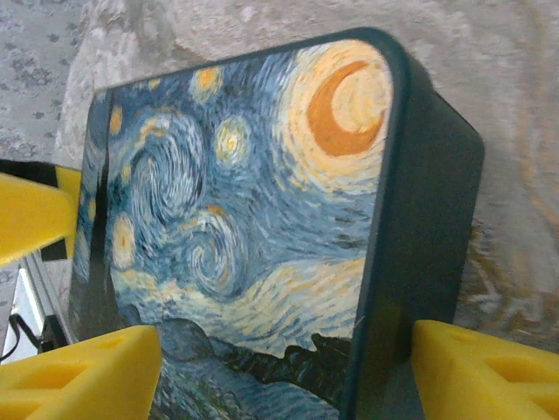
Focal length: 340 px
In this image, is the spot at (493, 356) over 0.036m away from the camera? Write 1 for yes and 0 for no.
1
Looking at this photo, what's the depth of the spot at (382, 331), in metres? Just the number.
0.072
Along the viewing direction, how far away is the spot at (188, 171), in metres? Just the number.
0.112
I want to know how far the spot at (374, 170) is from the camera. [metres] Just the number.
0.067
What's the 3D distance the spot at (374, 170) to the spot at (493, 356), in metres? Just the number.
0.047
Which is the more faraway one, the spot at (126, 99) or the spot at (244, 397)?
spot at (126, 99)
